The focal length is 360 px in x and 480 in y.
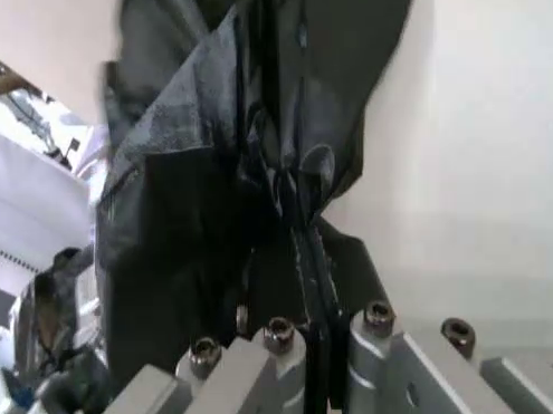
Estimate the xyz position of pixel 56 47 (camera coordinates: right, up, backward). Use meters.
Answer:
(-0.398, 0.217, -0.639)

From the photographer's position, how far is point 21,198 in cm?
143.1

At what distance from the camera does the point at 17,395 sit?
0.983 ft

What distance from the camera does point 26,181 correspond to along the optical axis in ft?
4.755

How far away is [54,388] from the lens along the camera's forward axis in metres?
0.283

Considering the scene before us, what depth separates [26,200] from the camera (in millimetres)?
1436

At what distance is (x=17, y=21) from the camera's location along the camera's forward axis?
618 millimetres

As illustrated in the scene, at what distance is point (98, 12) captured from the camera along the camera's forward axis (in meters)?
0.567

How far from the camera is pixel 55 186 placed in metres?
1.480

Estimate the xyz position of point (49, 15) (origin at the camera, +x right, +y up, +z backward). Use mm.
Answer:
(-381, 241, -593)

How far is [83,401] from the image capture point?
28.1 centimetres
